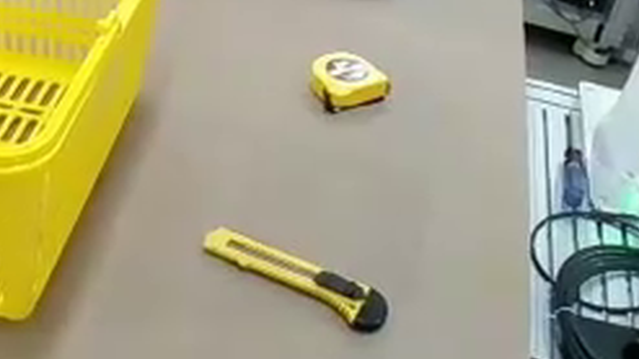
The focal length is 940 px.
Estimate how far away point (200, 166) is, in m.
0.761
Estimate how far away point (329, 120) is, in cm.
81.2
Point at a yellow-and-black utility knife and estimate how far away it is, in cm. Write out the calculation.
Pixel: (360, 306)
Opposite edges: (211, 232), (385, 319)
Span in the image = √((385 − 211)² + (319 − 232)²) = 195 px
Real span ≈ 14.4 cm
Distance from the camera = focal length × real span ÷ span in the image = 940 × 14.4 ÷ 195 = 69.4 cm
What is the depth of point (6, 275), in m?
0.583
